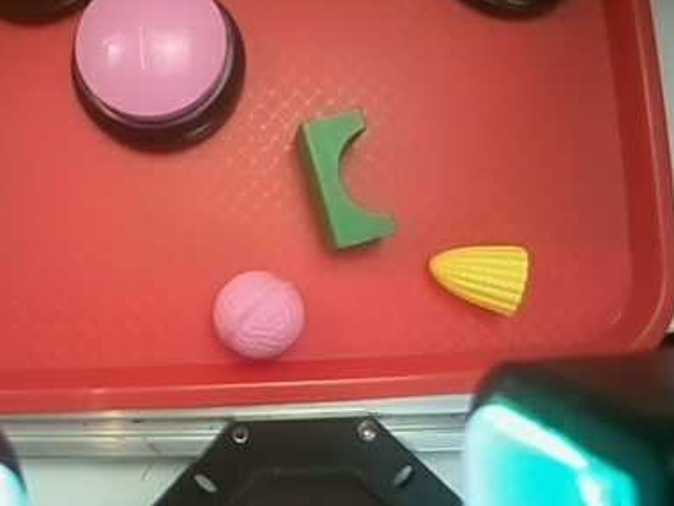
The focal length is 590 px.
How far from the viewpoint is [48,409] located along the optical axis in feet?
0.845

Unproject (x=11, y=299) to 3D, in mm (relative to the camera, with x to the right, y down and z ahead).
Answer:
(-159, 23, 268)

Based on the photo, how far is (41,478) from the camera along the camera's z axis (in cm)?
26.7

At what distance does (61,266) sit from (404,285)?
0.171 meters

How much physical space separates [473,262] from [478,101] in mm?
87

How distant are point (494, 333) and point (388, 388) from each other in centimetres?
6.3

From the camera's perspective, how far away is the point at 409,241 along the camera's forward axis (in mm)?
300

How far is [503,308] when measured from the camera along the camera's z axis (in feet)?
0.940

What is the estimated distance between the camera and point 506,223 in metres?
0.308

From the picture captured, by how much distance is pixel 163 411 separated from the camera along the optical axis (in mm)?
273

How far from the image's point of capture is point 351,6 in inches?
12.04

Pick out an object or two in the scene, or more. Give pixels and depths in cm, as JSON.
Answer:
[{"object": "pink button", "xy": [153, 52], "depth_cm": 25.6}, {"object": "green block", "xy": [328, 188], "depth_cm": 27.1}, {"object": "small pink dimpled ball", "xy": [259, 315], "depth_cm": 25.5}, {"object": "yellow corn toy", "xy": [483, 278], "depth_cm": 28.3}, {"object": "red tray", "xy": [69, 255], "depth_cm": 27.4}]

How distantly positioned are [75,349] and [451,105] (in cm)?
22.7

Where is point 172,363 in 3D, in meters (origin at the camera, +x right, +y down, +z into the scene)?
(-0.079, 0.054, 0.279)

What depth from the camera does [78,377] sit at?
26.7 centimetres
